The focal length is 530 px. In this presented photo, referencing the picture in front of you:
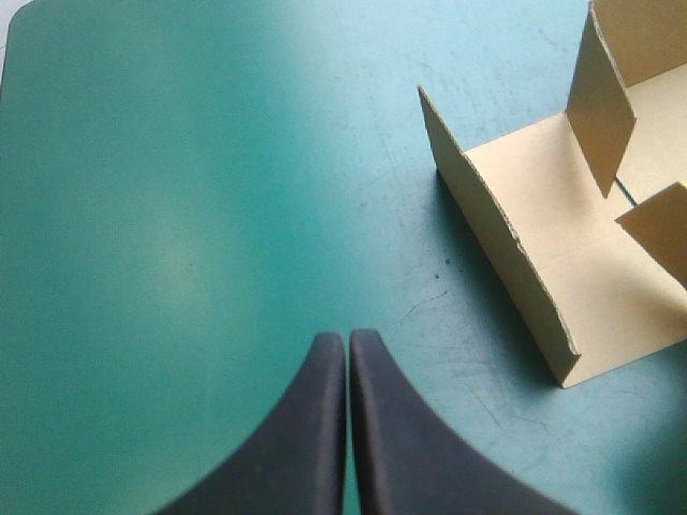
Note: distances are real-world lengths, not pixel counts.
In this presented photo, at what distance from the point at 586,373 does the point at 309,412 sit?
0.966 ft

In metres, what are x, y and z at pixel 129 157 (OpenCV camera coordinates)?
(-0.189, -0.067, 0.481)

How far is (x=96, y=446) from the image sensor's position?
36.6cm

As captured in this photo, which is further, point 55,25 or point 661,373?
point 55,25

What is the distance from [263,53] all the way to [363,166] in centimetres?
16.9

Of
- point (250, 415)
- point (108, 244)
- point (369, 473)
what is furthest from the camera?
point (108, 244)

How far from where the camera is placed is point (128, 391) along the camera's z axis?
38.0 cm

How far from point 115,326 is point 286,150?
193 mm

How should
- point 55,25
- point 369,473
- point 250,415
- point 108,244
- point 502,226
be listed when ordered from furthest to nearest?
point 55,25 → point 108,244 → point 250,415 → point 502,226 → point 369,473

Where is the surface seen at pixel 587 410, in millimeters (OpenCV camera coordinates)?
(147, 106, 318)

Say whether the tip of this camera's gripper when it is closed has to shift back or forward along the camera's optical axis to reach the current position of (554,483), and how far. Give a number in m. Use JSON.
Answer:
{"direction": "forward", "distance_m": 0.185}

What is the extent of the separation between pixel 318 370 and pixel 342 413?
0.011 meters

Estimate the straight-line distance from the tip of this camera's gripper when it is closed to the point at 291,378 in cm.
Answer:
25.3

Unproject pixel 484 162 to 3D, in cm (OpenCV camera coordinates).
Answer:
(11.1, -5.3, 40.6)

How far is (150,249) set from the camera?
43.1cm

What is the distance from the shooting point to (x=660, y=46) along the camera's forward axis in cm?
38.2

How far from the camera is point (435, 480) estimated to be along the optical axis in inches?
2.53

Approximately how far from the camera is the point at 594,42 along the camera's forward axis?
1.018 ft

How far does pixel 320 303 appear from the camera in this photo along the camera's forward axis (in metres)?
0.381

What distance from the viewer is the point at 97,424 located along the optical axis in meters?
0.373

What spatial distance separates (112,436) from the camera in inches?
14.47

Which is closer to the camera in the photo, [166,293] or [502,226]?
[502,226]

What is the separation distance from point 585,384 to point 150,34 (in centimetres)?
50.6

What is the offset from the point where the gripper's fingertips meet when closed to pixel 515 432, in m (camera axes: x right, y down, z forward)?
(0.104, 0.089, 0.200)

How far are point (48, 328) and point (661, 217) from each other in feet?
1.395

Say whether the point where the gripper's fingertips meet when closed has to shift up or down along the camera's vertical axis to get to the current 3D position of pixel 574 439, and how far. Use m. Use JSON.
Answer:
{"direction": "down", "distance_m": 0.090}
